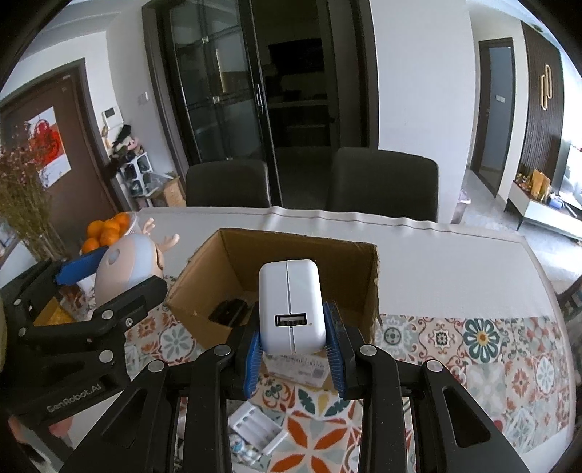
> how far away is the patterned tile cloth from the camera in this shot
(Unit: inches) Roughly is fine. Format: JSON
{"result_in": 11}
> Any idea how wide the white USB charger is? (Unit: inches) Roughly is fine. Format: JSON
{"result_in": 1}
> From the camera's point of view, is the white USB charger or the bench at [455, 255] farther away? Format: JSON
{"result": "bench"}
